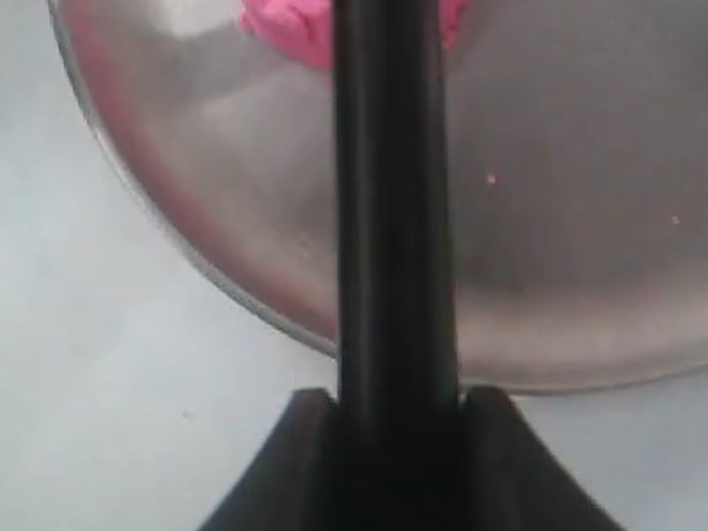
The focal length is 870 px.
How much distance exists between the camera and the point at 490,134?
0.767 ft

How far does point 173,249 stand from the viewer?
247 mm

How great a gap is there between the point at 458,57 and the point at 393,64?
0.129m

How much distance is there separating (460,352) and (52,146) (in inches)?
5.10

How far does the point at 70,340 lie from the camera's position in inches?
9.83

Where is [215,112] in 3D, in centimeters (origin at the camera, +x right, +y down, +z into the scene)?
(-3.8, -4.2, 24.1)

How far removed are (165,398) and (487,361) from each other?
0.090 metres

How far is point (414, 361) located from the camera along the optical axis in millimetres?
108

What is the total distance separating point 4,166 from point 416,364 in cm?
18.6

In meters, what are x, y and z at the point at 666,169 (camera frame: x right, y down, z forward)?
(0.081, -0.025, 0.227)

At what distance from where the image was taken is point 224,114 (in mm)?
241

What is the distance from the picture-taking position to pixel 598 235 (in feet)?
0.746

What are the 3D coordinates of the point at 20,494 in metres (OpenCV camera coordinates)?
(-0.093, 0.064, 0.249)

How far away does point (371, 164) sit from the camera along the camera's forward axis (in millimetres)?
112

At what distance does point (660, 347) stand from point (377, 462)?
136 millimetres

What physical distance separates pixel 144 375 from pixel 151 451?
2.1 cm

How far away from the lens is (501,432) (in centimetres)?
10.2

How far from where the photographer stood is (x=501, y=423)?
0.105m

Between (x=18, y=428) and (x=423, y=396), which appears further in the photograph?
(x=18, y=428)

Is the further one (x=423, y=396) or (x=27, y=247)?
(x=27, y=247)

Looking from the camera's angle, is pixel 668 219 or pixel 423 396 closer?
pixel 423 396
